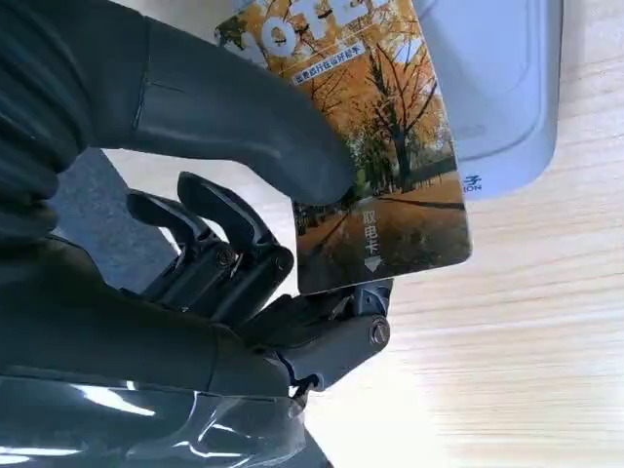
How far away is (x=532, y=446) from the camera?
24.1 cm

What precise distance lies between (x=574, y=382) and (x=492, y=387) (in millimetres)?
40

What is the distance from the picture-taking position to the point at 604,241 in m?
0.151

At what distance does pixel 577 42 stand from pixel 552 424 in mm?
204

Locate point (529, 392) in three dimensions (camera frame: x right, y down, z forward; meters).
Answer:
(0.116, 0.084, 0.213)

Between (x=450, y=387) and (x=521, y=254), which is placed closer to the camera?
(x=521, y=254)

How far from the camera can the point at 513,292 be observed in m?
0.177

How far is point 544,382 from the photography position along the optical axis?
20.6cm

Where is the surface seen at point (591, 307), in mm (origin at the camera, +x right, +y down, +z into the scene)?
(120, 32, 170)

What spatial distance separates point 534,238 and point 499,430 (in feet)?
0.467

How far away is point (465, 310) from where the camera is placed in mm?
192

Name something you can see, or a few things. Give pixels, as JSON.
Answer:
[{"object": "sensor", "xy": [506, 88]}, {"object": "card", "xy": [378, 146]}]

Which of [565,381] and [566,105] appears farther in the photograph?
[565,381]

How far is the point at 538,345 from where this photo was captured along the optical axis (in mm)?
191

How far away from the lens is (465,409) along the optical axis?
236mm

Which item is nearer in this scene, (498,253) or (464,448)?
(498,253)

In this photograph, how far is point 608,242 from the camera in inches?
5.94

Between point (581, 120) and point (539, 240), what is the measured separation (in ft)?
0.162
